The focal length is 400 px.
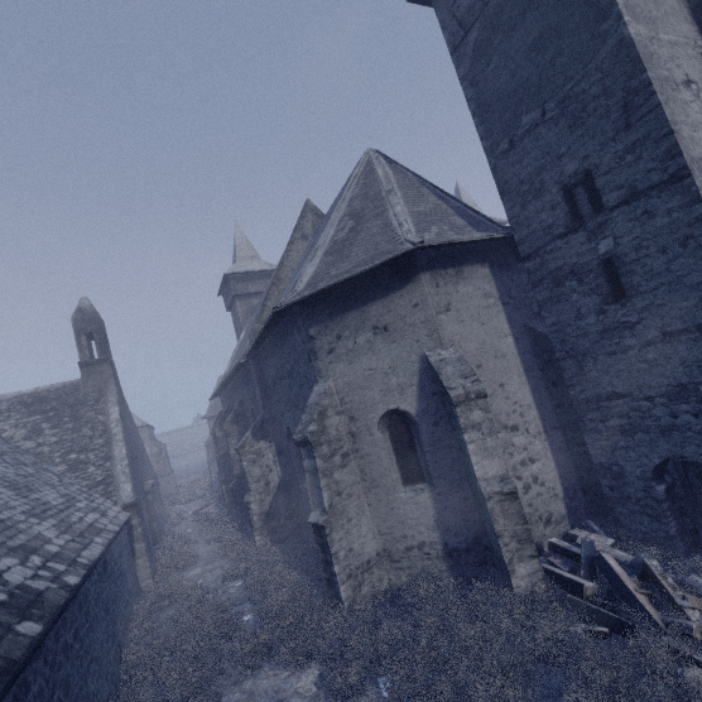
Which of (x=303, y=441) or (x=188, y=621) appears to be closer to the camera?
(x=303, y=441)

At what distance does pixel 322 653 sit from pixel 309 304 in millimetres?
7356

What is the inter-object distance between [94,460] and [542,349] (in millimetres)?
16398

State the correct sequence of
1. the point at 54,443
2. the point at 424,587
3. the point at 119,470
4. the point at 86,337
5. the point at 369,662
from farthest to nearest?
the point at 86,337 → the point at 54,443 → the point at 119,470 → the point at 424,587 → the point at 369,662

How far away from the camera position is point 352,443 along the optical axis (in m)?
9.93

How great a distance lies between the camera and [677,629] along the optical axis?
17.7 feet

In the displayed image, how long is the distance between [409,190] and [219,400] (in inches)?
1699

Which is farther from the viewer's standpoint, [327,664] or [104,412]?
[104,412]

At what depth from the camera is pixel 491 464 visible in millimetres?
7674

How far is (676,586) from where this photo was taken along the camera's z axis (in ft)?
19.8

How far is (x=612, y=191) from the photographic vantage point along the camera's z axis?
23.9 feet

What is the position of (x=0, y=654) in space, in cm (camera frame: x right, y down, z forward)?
(-369, 320, 421)

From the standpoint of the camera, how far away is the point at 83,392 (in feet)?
62.3

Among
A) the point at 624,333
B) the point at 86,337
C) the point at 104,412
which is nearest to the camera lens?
the point at 624,333

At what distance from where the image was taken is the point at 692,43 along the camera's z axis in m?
7.40

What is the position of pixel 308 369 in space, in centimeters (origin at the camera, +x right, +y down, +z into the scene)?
(-113, 49, 1079)

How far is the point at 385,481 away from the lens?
377 inches

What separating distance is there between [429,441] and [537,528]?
116 inches

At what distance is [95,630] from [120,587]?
330 cm

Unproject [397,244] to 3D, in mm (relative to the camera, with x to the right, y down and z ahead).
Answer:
(1060, -2459, 9335)

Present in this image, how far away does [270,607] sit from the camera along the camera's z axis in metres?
9.46

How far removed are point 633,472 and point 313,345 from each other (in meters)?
7.40
